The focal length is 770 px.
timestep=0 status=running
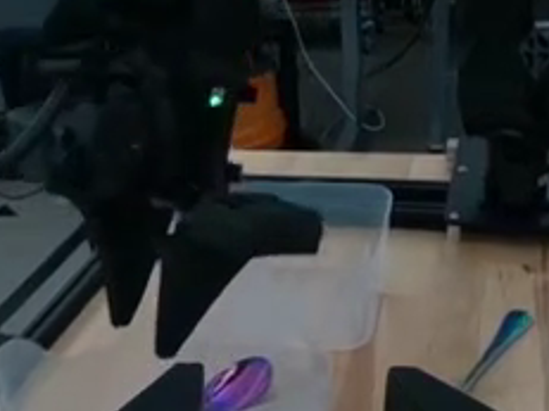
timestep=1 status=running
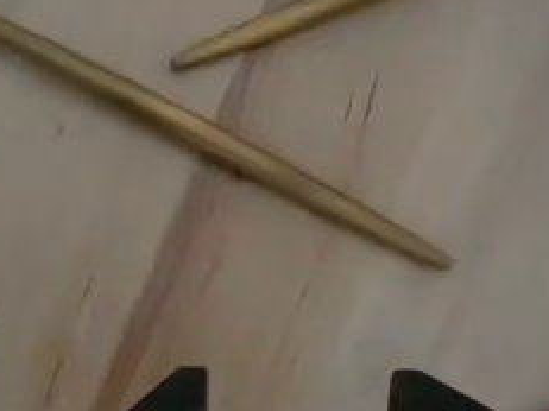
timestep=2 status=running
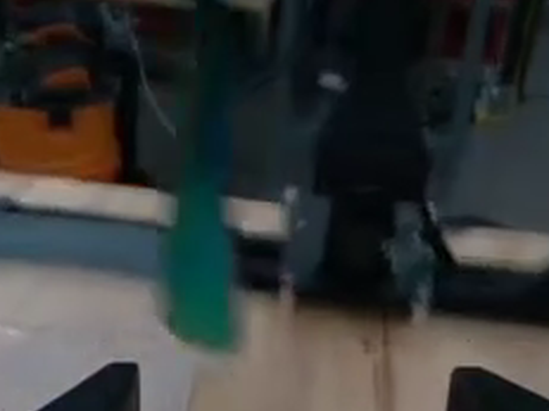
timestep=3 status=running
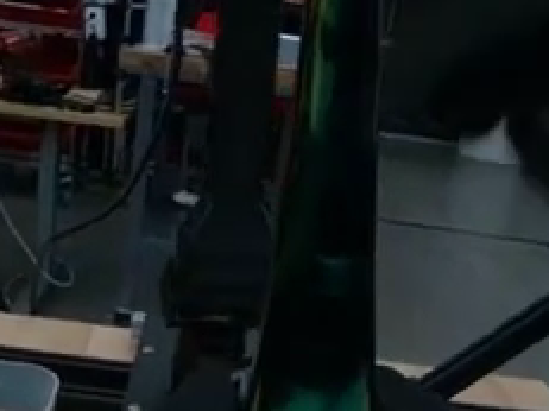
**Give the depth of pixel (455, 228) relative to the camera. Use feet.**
15.8 feet

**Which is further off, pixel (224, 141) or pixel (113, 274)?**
Pixel (113, 274)

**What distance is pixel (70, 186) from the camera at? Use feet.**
11.4 feet

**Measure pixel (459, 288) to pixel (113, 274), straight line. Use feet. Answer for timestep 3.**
5.6 feet

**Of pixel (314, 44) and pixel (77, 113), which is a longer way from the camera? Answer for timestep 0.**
Pixel (314, 44)

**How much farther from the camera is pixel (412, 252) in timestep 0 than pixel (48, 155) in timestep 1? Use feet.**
1.8 feet

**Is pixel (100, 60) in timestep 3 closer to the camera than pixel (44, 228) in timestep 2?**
No

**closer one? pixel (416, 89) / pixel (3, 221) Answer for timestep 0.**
Pixel (3, 221)

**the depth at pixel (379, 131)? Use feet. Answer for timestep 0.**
10.6 feet

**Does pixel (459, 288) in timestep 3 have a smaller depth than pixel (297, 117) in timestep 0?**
No

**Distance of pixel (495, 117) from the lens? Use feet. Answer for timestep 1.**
0.6 feet

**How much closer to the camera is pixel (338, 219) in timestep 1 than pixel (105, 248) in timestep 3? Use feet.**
10.7 feet

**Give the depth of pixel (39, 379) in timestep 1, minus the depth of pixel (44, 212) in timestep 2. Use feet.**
-1.9 feet

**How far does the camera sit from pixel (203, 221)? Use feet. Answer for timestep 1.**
0.6 feet

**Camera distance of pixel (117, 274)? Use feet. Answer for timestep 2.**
2.1 feet

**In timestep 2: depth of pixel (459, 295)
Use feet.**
2.1 feet

